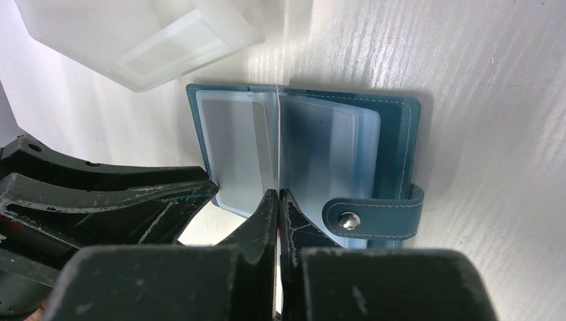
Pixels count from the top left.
Camera-to-spot at pixel (161, 110) range? Tell me briefly.
Answer:
Looks like 9.9 inches.
How far away from the viewer does the spot at pixel (276, 228) sit? Tell me briefly.
Answer:
Roughly 3.9 inches.
Can you tell how far the spot at pixel (97, 147) is from the camera? Tell me briefly.
Answer:
It's roughly 14.5 inches from the lens.
is the camera less than 4 inches away from the spot at pixel (276, 140)
Write 1 for yes and 0 for no.
Answer:
0
camera to the spot at pixel (485, 142) distance pls
Tell me briefly.
Answer:
It's about 4.7 inches away.
How far off is the spot at pixel (472, 71) from whoever took this picture? Tell me briefly.
Answer:
Roughly 4.5 inches.
Give the depth of the spot at pixel (518, 277) relative to the camera. Tell me briefly.
Answer:
About 5.1 inches from the camera.
